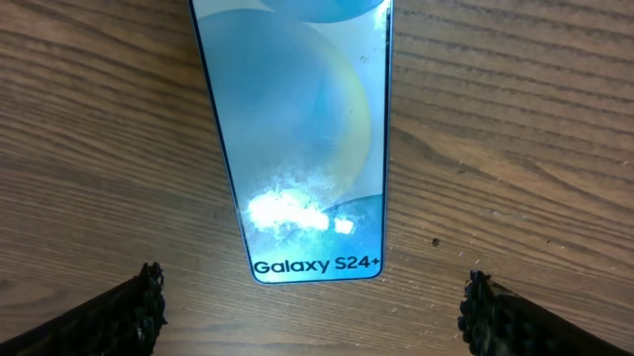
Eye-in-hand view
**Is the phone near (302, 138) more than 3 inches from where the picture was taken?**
yep

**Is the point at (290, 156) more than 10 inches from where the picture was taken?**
nope

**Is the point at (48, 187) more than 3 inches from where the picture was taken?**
yep

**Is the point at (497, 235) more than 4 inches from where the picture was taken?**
yep

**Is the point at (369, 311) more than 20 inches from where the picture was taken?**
nope

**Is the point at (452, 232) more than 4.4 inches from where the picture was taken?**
yep

